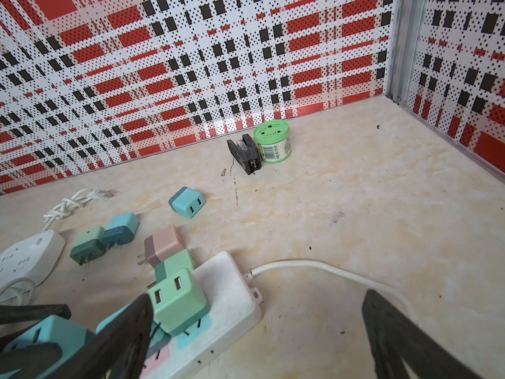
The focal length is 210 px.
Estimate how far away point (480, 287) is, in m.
0.192
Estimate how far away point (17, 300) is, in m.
0.319
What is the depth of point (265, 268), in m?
0.255
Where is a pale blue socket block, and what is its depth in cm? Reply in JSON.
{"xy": [187, 201], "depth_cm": 34.7}
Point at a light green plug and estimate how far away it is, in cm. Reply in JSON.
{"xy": [180, 305], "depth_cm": 18.0}
